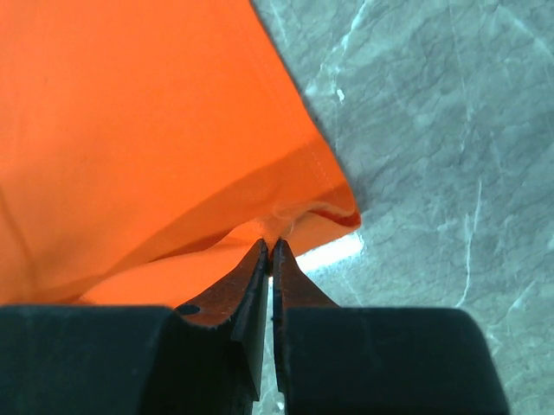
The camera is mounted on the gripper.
[INFO] the spot at column 319, row 116 depth (from camera): 22 cm.
[INFO] the spot at column 400, row 179 observed depth: 22 cm.
[INFO] the spot at column 290, row 89 distance from the spot at column 521, row 49: 13 cm.
[INFO] front-most of the spot at column 490, row 286, the spot at column 521, row 49: The spot at column 521, row 49.
[INFO] range to the spot at column 290, row 89: 22 cm.
